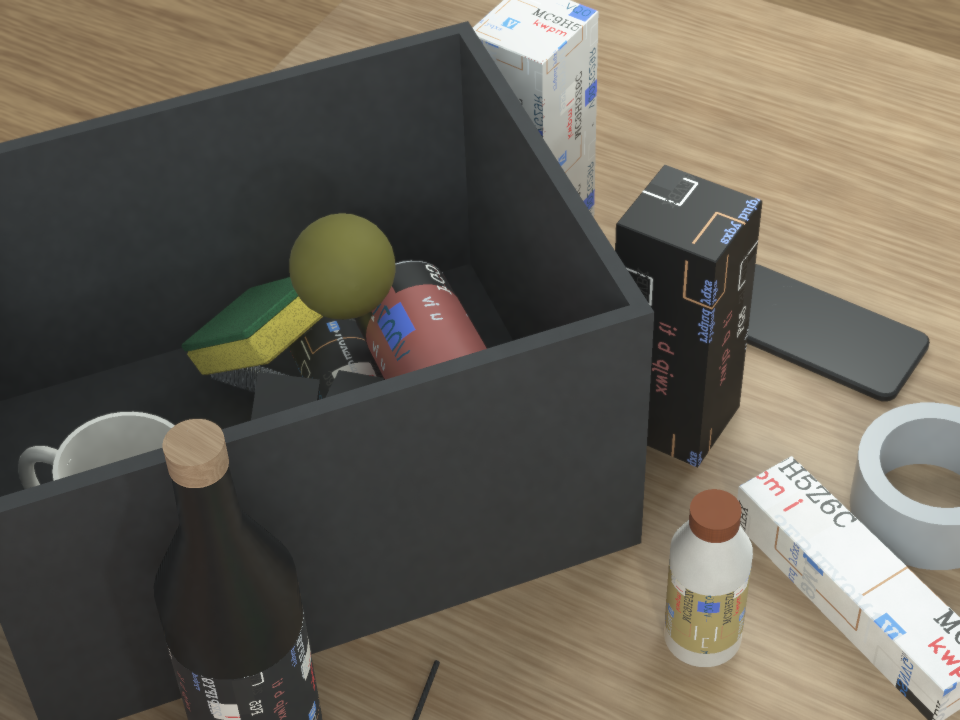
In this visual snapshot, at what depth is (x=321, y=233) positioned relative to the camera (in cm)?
112.2

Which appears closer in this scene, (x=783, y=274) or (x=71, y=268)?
(x=71, y=268)

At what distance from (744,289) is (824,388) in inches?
5.93

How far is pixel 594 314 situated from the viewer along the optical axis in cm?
112.3

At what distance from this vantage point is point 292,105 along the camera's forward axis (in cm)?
122.1

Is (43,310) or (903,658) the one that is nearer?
(903,658)

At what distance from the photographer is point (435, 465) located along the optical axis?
1071 millimetres

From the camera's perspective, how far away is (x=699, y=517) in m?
1.060

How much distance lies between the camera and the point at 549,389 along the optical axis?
1.061 metres

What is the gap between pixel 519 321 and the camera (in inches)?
51.21

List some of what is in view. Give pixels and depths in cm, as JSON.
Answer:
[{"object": "box", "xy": [692, 303], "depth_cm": 114.2}, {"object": "phone", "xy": [832, 336], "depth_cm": 132.0}]

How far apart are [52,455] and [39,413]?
0.182m

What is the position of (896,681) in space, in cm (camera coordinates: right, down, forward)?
(25.7, 19.8, 112.3)

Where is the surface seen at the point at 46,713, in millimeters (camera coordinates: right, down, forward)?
(-261, 213, 1098)

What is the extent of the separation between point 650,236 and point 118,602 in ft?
1.272

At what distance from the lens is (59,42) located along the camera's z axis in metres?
2.942

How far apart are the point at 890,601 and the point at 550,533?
0.706 ft

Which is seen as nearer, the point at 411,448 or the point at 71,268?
the point at 411,448
